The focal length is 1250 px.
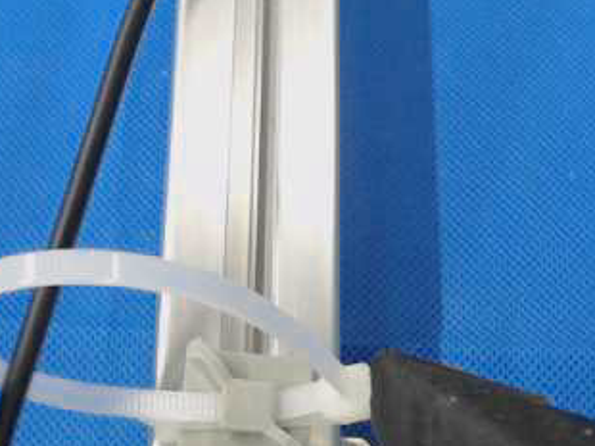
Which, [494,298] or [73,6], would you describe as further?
[73,6]

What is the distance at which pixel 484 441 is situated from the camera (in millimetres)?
117

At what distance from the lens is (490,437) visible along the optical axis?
0.380 ft

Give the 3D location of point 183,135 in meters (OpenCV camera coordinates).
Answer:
(-0.020, -0.015, 0.217)

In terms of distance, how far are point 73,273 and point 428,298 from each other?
0.105 m

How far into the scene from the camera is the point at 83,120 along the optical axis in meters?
0.248

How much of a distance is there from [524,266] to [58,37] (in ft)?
0.342

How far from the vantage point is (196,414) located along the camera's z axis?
18.2cm

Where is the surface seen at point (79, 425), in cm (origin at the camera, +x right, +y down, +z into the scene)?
(-3.8, 3.5, 21.5)

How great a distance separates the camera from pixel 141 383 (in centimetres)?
22.0

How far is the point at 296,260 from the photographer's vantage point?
20.4cm

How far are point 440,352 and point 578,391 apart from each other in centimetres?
2.5

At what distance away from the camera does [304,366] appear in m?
0.188

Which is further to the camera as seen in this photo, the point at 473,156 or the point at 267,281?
the point at 473,156

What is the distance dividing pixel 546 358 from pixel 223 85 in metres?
0.076

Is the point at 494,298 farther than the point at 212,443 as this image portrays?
Yes

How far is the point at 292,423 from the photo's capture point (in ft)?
0.607
